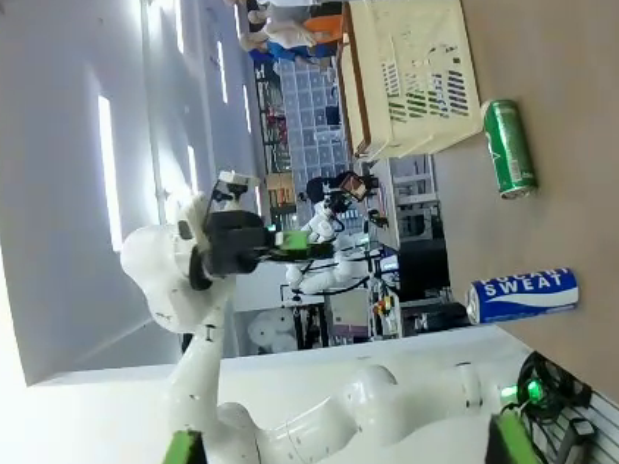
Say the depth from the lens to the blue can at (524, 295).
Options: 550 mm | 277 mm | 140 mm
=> 550 mm
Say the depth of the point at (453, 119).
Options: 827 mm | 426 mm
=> 827 mm
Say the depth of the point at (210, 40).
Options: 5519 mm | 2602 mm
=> 5519 mm
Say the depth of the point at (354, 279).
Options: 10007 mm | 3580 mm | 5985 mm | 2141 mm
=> 3580 mm
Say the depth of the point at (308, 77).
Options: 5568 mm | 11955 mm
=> 5568 mm
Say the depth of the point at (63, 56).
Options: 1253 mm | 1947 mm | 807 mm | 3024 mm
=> 3024 mm
